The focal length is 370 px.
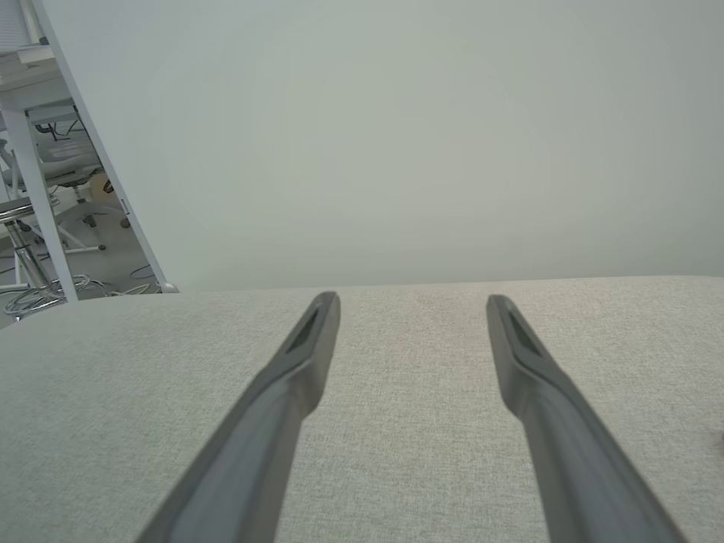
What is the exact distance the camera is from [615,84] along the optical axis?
46.6 centimetres

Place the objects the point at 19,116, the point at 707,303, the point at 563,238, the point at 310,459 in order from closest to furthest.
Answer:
the point at 310,459 < the point at 707,303 < the point at 563,238 < the point at 19,116

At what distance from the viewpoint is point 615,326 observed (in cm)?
33.0

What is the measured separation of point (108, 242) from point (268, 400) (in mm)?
2909

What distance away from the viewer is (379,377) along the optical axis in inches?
12.68

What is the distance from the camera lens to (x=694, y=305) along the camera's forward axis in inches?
13.44

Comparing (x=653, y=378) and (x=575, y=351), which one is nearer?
(x=653, y=378)

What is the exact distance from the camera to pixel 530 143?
53.8cm

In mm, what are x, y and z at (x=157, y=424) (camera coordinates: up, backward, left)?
(-128, -323, 170)

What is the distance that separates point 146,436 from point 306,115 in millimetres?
519

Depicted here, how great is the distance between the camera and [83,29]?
27.35 inches

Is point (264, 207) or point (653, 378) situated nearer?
point (653, 378)

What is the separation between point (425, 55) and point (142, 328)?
54.0cm

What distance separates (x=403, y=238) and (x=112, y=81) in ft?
2.058

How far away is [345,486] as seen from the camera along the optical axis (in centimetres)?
24.1

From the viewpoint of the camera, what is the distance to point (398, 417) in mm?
281

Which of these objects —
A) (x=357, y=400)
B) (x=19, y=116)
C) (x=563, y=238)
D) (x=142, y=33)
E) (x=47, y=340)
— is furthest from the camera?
(x=19, y=116)

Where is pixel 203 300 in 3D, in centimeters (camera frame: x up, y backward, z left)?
(-4.2, -54.9, 22.4)

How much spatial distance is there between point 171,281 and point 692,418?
1.014 m

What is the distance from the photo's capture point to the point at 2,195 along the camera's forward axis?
1809 millimetres

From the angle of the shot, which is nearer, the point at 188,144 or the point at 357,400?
the point at 357,400

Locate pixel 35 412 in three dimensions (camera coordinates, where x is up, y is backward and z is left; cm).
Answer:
(-13.6, -37.6, 31.5)

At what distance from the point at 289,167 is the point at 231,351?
402 millimetres
